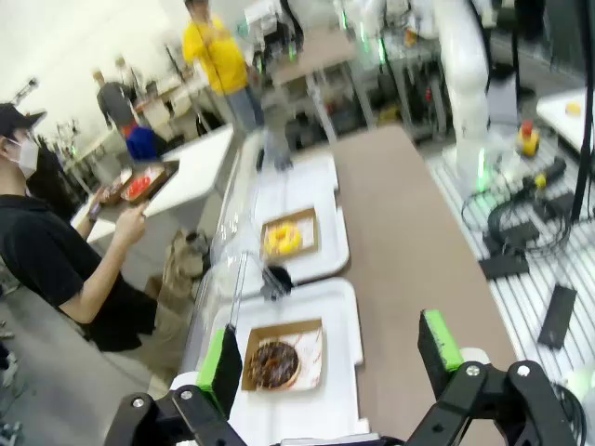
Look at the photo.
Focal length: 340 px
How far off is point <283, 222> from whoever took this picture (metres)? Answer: The depth is 0.86 m.
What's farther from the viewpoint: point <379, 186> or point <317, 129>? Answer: The more distant is point <317, 129>.
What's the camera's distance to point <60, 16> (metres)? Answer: Maybe 3.29 m.
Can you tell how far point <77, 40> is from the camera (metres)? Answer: I'd say 3.59 m.
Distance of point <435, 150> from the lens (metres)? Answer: The camera is 2.47 m from point <435, 150>.
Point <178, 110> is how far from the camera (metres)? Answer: Around 4.02 m.
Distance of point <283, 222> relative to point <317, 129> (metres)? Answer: Somewhere around 2.04 m.
